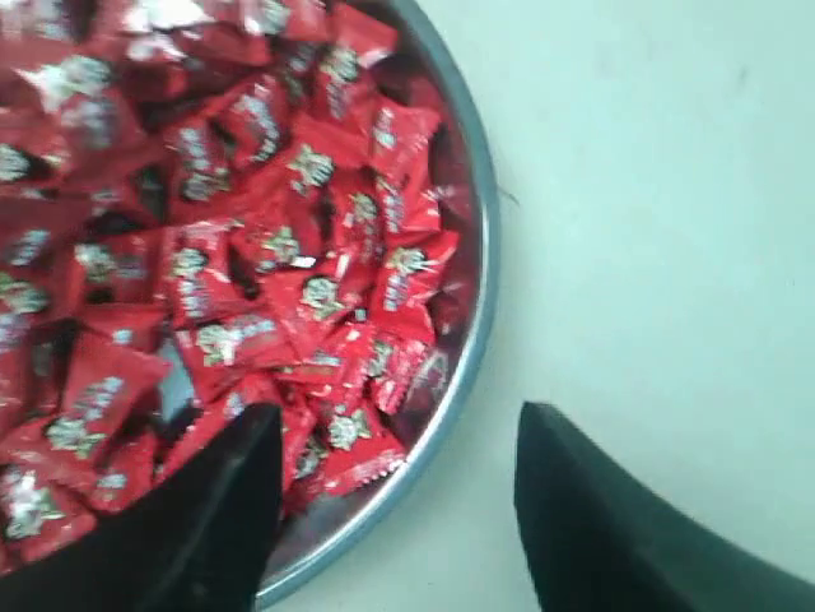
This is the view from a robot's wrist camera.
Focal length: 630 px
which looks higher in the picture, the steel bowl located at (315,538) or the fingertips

In the picture, the fingertips appear higher than the steel bowl located at (315,538).

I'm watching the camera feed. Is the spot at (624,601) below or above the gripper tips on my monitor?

In the frame, the spot at (624,601) is below the gripper tips.

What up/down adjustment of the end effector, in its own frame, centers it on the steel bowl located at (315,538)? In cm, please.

Move 7.8cm down.

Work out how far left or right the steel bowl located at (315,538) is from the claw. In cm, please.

2.8cm left or so.

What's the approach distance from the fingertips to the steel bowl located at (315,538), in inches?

Something like 2.4in.

